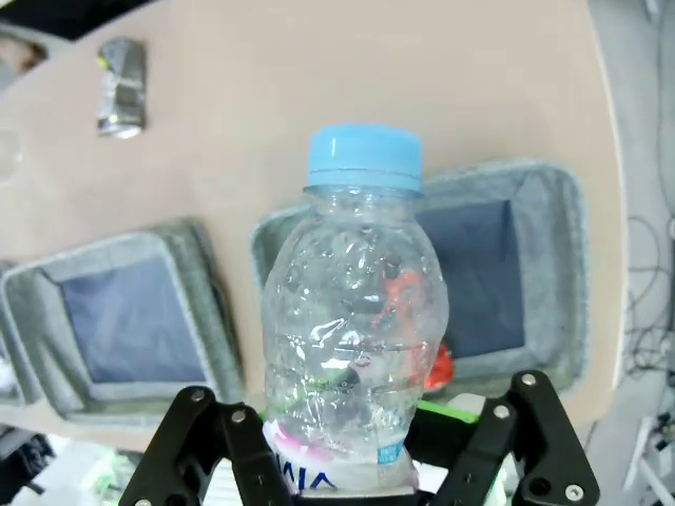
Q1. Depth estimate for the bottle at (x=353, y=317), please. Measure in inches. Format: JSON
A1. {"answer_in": 3.3}

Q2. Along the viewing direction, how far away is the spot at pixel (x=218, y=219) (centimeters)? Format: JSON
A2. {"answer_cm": 39.8}

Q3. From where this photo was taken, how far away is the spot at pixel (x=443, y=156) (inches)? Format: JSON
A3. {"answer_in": 14.1}

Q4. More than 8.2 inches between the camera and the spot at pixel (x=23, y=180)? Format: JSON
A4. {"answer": true}

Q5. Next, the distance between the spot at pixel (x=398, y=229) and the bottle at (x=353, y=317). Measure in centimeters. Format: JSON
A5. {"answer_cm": 2.4}

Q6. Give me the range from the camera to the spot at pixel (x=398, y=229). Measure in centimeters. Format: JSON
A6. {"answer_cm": 9.2}

